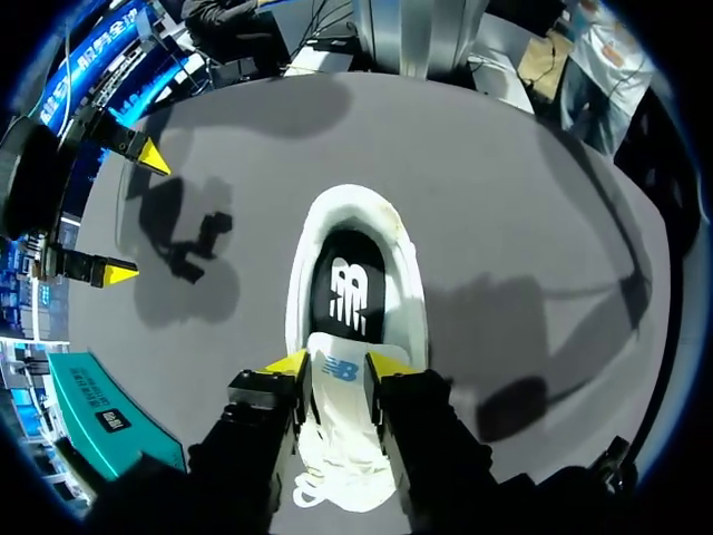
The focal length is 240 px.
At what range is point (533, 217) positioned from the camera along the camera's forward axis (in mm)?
207

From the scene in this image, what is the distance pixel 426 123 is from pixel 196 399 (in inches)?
17.88

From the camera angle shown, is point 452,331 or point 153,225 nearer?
point 452,331

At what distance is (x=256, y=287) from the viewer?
23.4cm

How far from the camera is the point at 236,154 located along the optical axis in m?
0.266

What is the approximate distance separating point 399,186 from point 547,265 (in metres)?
0.195

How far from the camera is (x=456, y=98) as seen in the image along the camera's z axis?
242 mm

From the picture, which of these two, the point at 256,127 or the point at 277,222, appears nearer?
the point at 277,222

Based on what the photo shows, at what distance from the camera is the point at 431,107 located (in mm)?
243

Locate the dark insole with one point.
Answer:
(348, 292)

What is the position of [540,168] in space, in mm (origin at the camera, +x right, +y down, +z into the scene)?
(254, -129, 213)

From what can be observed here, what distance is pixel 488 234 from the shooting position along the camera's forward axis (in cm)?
21.2

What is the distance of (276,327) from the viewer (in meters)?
0.225

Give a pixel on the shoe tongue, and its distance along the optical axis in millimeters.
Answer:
[335, 405], 119 millimeters

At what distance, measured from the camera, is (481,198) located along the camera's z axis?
0.219 meters

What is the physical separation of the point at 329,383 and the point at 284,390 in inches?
1.97

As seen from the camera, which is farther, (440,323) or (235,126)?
(235,126)

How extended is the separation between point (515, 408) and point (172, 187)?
0.548 meters

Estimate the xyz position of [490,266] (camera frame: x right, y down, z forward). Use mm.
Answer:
(144, 0, 208)
